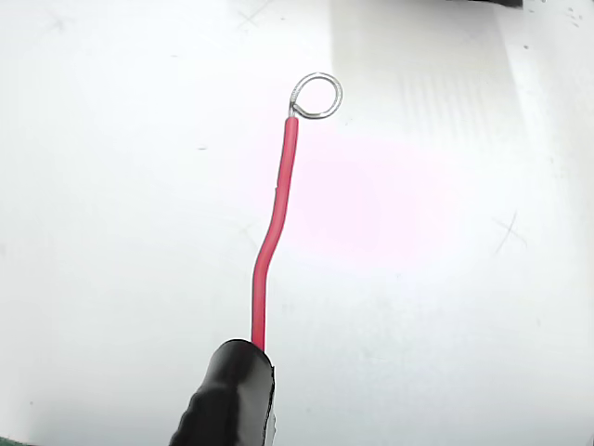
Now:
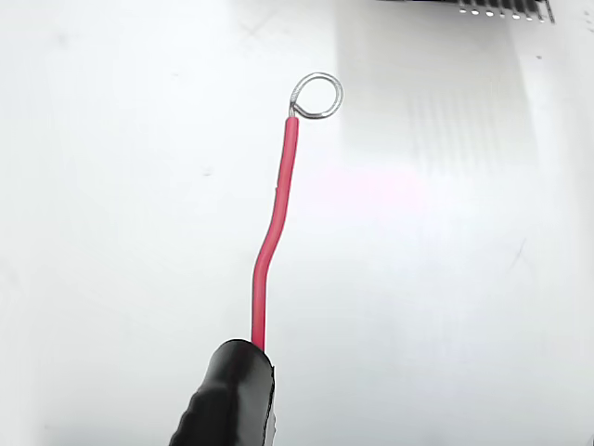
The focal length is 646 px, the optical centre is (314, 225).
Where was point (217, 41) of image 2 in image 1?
[212, 28]
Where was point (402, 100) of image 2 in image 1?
[394, 84]
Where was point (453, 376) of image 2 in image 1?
[453, 347]
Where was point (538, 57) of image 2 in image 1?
[525, 46]
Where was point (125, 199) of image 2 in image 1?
[121, 175]
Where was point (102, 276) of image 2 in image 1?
[96, 250]
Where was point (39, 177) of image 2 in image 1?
[33, 155]
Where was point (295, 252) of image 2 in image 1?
[292, 225]
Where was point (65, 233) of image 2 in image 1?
[59, 209]
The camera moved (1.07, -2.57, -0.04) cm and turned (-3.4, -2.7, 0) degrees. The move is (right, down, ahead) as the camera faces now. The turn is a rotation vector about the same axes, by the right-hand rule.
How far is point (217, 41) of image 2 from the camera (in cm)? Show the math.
In image 1: (212, 28)
Lens distortion: too large to triangulate
Depth by eye ≈ 29.4 cm
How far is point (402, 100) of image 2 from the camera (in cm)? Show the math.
In image 1: (394, 84)
Lens distortion: small
Without the rotation = (394, 84) rotated by (3.4, 2.7, 0) degrees = (427, 42)
Shift in y = 42 − 100 = -58 px
Pixels from centre = 42 − 225 = -183 px
Depth = (focal length × move down − pixels from centre × move ahead) / shift = (646 × (-2.57) − (-183) × (-0.04)) / (-58) = (-1660.22 − 7.32) / (-58) = -1667.54 / (-58) = 28.8 cm
